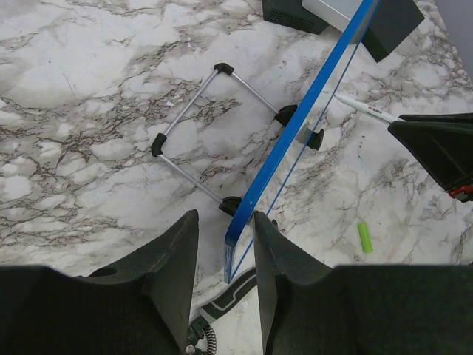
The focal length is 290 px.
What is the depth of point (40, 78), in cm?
28.6
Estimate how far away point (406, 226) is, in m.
0.45
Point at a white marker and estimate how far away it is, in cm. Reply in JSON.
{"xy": [368, 110], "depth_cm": 30.5}
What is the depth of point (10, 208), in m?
0.26
